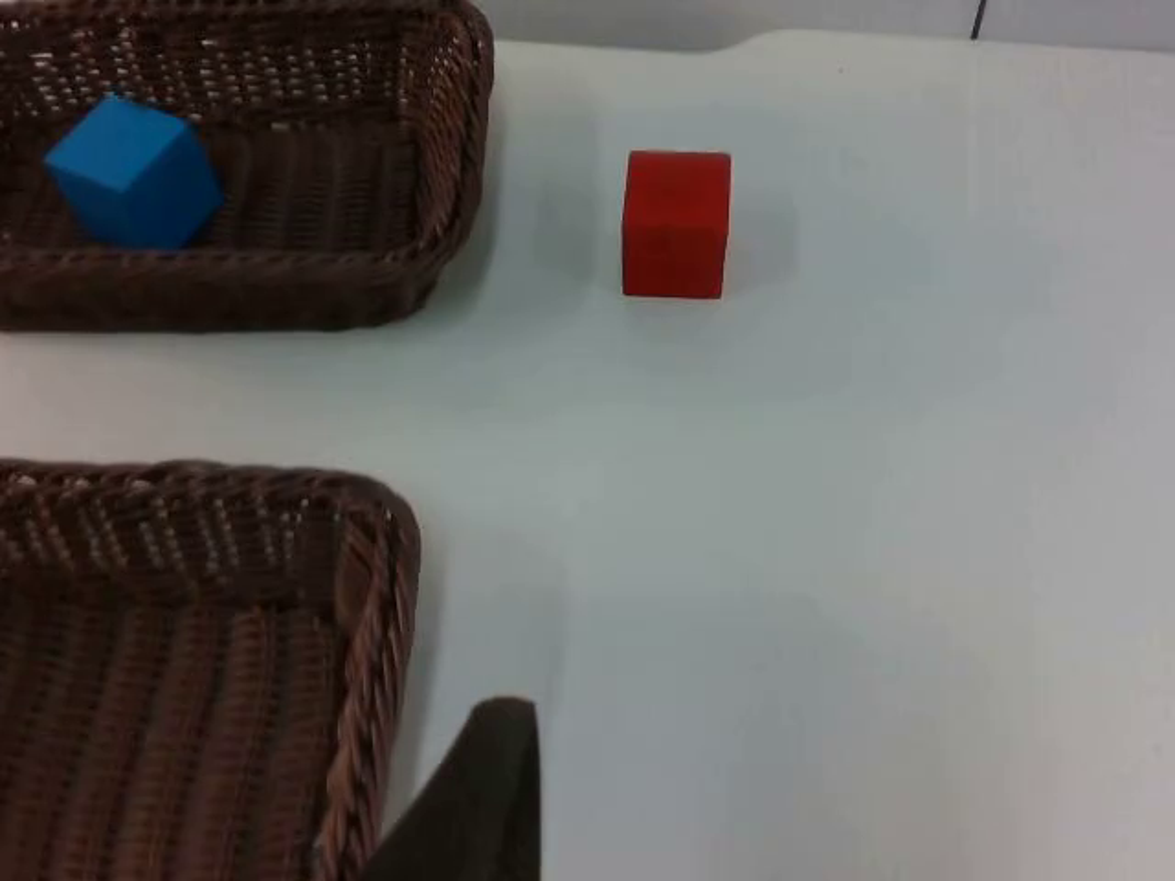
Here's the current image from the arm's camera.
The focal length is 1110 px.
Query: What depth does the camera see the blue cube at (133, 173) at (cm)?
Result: 51.3 cm.
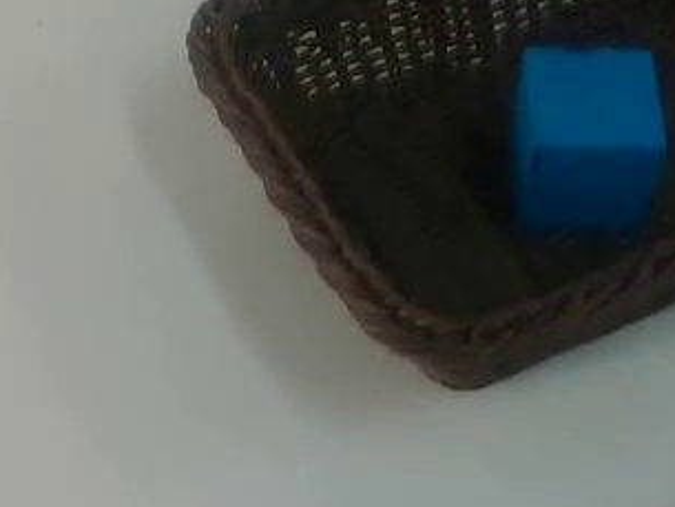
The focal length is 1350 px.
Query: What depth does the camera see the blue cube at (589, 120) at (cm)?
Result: 49.5 cm.
